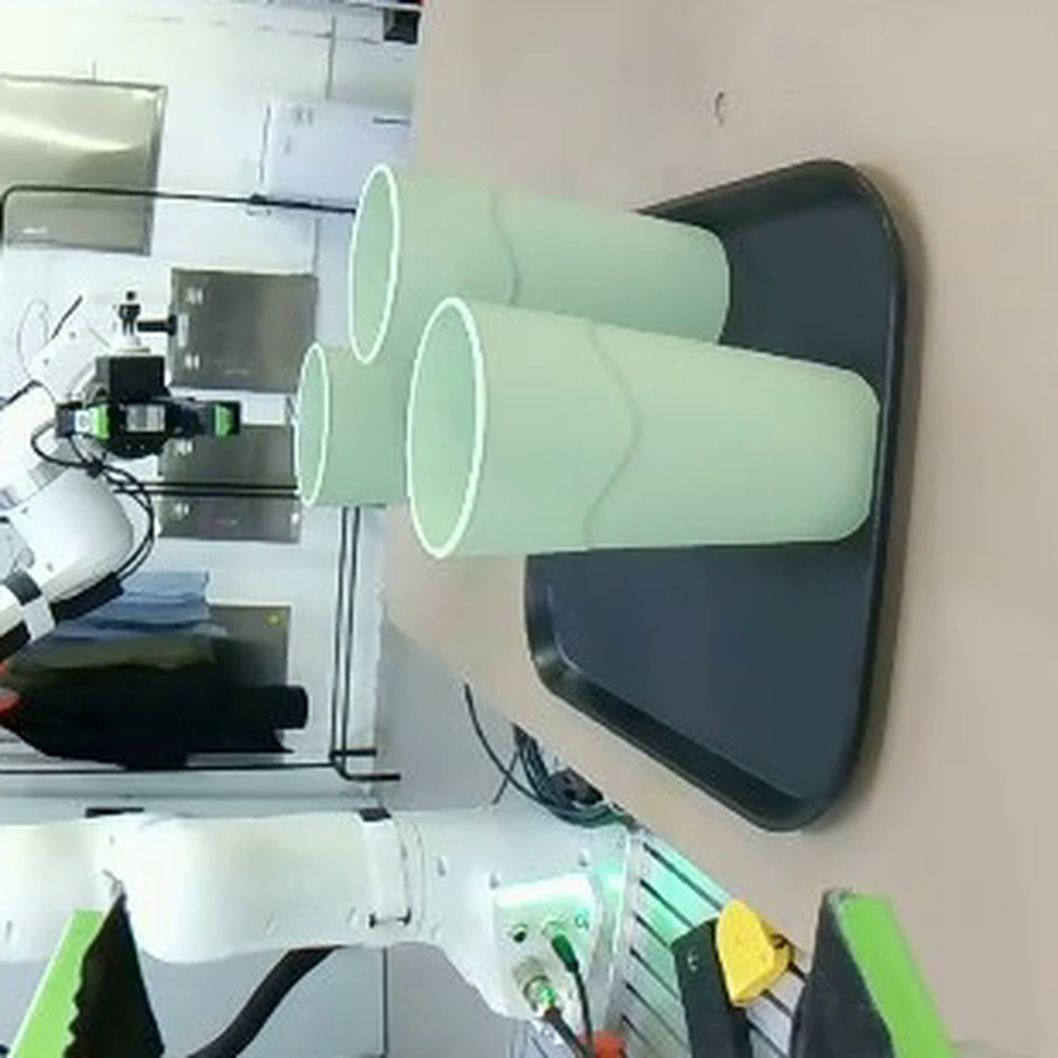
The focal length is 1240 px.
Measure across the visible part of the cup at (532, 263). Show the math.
Real size ≈ 17.1 cm
Edges: (350, 263), (727, 263)
Size in pixels = 727 − 350 = 377 px
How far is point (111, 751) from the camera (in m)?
4.275
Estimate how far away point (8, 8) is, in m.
3.913
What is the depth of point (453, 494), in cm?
44.1
